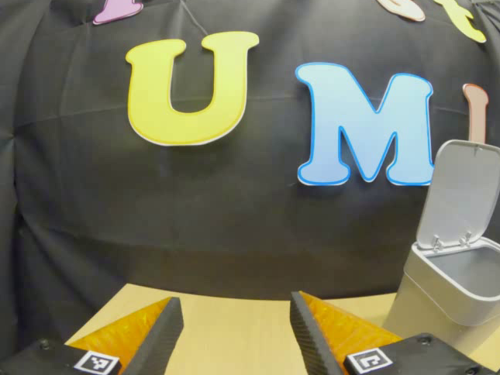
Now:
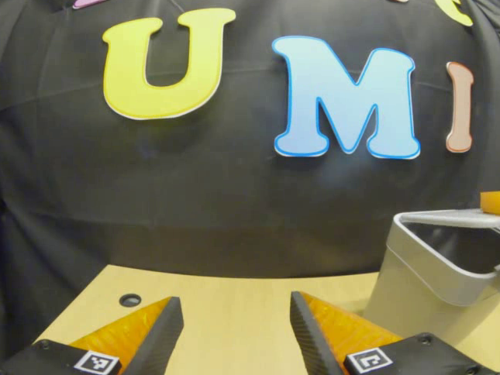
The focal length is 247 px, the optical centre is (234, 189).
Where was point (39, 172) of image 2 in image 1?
[60, 190]
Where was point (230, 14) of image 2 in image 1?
[254, 38]
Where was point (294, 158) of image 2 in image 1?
[316, 187]
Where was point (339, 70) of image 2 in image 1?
[360, 98]
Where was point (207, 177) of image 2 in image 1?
[230, 203]
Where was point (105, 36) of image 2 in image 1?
[128, 56]
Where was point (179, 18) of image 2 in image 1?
[203, 41]
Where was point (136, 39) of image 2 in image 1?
[160, 62]
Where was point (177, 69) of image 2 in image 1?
[202, 95]
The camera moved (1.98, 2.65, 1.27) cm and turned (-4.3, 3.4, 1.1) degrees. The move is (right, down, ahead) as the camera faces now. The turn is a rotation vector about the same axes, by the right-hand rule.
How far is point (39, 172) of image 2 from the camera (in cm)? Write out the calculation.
Same point in image 1: (60, 190)
Lens distortion: too large to triangulate
Estimated depth ≈ 57.9 cm
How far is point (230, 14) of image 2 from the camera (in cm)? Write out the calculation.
Same point in image 1: (254, 38)
Lens distortion: too large to triangulate
Estimated depth ≈ 45.3 cm
